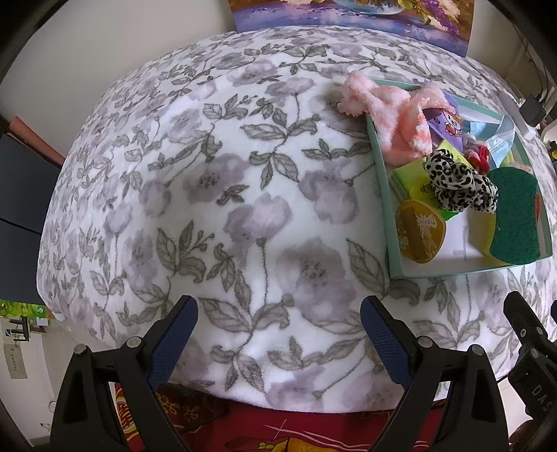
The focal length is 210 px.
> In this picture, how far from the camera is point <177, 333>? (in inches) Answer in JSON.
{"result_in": 3.3}
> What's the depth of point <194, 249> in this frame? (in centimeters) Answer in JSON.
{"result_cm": 20.4}
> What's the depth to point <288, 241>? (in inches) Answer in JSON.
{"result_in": 7.5}
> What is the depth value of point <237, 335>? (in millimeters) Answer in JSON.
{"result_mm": 176}
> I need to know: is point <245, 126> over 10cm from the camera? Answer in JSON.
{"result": true}
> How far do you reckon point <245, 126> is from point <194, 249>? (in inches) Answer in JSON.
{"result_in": 6.2}
